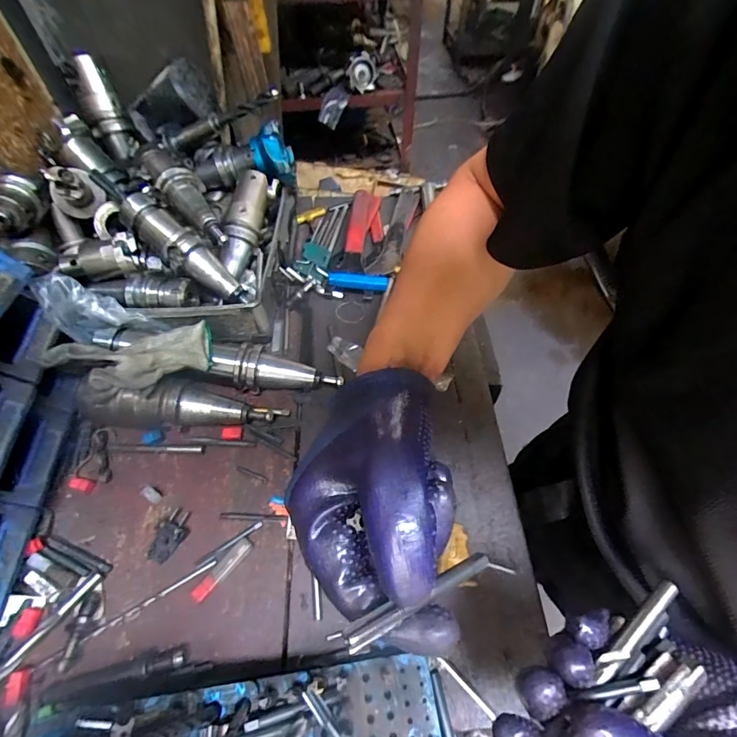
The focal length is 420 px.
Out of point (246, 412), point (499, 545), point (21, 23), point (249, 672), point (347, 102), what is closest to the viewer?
point (249, 672)

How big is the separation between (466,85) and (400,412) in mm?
2748

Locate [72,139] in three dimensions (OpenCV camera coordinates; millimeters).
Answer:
(-424, -328, 600)

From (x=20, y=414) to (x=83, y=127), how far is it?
450 millimetres

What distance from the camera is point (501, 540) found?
16.89 inches

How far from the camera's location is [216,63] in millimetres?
605

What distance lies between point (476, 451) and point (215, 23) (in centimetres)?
64.8

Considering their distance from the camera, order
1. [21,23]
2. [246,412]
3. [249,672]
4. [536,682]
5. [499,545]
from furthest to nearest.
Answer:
1. [21,23]
2. [246,412]
3. [499,545]
4. [249,672]
5. [536,682]

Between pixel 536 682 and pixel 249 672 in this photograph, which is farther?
pixel 249 672

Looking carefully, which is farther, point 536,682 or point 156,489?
point 156,489

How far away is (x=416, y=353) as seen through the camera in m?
0.27

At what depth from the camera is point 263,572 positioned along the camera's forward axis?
1.350ft

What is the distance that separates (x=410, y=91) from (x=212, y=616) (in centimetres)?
148.3

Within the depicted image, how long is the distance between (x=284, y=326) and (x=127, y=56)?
1.665 ft

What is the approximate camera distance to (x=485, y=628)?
38.5cm

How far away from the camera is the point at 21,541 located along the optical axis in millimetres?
396

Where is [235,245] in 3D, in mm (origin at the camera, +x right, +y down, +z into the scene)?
(-176, -162, 553)

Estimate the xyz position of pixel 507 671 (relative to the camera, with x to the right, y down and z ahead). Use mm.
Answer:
(122, 266, 368)

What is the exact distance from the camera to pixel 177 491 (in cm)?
46.2

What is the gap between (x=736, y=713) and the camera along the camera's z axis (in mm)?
212

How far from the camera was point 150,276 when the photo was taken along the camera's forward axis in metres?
0.52

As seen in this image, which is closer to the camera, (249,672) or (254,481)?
(249,672)

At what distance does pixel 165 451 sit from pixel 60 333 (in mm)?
174
